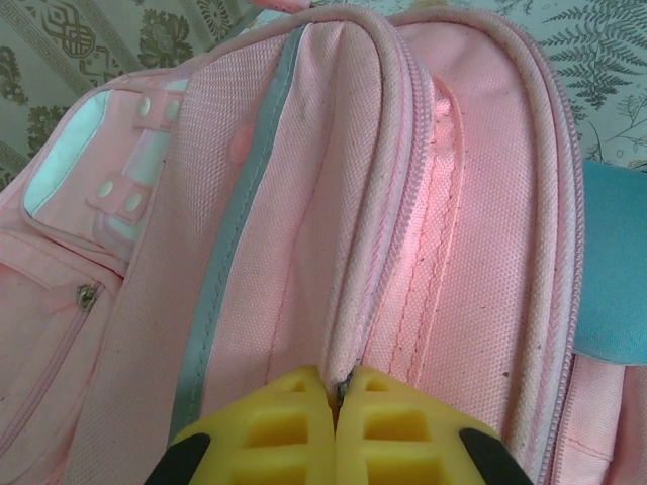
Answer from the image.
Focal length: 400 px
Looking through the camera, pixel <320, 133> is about 11.4cm away.
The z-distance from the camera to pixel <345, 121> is 10.3cm.
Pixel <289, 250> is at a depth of 11.2cm.
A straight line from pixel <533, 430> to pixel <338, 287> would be 5.6cm long.
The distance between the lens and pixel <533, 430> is 9.0cm.
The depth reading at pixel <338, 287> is 9.0cm.
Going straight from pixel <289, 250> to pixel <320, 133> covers 3.5cm.
